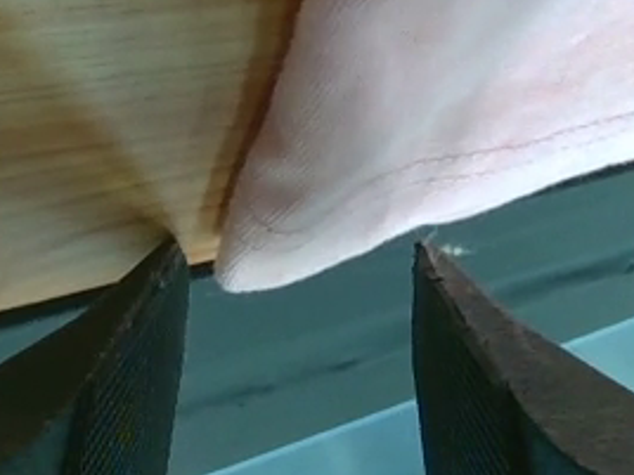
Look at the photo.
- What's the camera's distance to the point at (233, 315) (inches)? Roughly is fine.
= 7
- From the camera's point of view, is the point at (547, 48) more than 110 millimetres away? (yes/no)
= yes
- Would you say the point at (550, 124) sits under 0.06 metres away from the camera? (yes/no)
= no
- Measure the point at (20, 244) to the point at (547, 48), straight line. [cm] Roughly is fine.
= 8
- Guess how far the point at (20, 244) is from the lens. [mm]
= 126
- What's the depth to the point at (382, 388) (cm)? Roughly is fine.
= 27
